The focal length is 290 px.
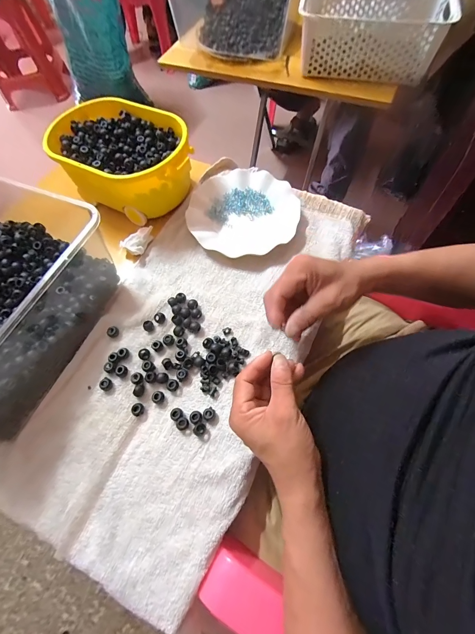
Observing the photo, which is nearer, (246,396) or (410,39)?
(246,396)

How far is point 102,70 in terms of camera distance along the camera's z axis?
51.32 inches

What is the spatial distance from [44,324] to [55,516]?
224 mm

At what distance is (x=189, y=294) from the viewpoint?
0.443m

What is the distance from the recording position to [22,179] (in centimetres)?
193.2

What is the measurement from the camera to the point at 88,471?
0.347m

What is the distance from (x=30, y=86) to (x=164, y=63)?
141.8 centimetres

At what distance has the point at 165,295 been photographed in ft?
1.463

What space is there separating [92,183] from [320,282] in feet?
1.291

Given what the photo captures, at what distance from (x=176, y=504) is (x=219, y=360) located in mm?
170

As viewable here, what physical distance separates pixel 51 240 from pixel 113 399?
0.797 ft

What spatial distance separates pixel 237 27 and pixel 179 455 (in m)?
0.938

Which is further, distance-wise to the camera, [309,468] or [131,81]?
[131,81]

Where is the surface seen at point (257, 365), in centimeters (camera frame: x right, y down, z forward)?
(2.1, 5.2, 31.0)

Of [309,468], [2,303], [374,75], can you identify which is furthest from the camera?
[374,75]

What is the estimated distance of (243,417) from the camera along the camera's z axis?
0.944 feet

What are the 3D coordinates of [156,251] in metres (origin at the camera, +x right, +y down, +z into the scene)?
(-0.135, -0.108, 0.480)

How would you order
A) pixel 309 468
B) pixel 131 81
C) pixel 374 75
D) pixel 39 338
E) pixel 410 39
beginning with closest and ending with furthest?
pixel 309 468
pixel 39 338
pixel 410 39
pixel 374 75
pixel 131 81

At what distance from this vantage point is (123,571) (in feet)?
0.986

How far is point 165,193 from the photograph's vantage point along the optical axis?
47.2 centimetres

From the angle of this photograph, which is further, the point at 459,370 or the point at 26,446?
the point at 26,446

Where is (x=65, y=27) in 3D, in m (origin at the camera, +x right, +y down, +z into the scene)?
(-0.692, -1.165, 1.170)

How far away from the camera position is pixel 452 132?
785mm
